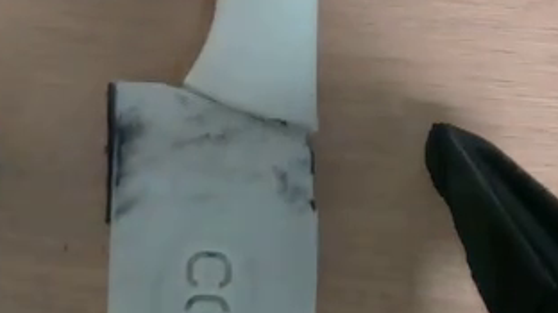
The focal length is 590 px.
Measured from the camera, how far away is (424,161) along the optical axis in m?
0.146

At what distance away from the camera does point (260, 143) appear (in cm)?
13.0

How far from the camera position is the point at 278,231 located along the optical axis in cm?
12.8

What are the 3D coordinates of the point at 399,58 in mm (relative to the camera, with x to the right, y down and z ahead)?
(30, -26, 158)

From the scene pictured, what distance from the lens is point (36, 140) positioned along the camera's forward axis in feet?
0.465

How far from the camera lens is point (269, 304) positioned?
125 mm

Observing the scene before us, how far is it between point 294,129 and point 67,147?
0.058 m

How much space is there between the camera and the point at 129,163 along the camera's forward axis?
12.1 centimetres

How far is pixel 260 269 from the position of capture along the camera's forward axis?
12.6 cm

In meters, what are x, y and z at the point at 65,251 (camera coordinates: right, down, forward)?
(-0.054, 0.024, 0.140)

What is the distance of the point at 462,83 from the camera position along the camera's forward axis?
161 millimetres

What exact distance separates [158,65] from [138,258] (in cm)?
5.3

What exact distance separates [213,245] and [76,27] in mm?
68

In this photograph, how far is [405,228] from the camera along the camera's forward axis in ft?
0.511

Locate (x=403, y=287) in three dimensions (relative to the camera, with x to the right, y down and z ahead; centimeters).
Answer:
(3.0, 3.3, 15.4)

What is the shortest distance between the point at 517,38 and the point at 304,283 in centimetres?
8.8

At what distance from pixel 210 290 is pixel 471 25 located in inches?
3.84

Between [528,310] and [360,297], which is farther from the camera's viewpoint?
[360,297]

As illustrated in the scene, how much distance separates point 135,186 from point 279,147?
3.3cm

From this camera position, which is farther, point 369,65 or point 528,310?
point 369,65
